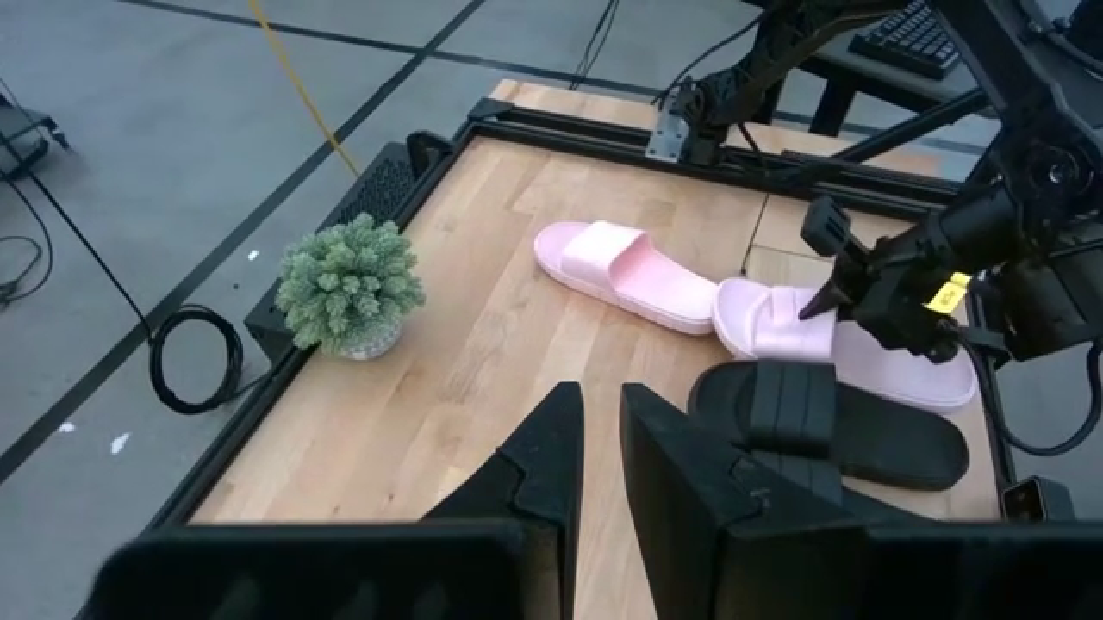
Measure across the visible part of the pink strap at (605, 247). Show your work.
Physical size ~ 8.3 cm
Opposite edges: (578, 278), (623, 228)
Size in pixels = sqrt((623 - 578)**2 + (278 - 228)**2) = 67 px
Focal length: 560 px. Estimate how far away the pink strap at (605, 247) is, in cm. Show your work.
Depth = focal length * physical size / size in pixels = 560 * 8.3 / 67 = 69.4 cm
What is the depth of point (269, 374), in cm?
60.1
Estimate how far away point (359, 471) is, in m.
0.546
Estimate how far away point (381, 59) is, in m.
2.833
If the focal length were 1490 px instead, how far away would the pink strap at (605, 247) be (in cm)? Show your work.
Depth = focal length * physical size / size in pixels = 1490 * 8.3 / 67 = 184.6 cm
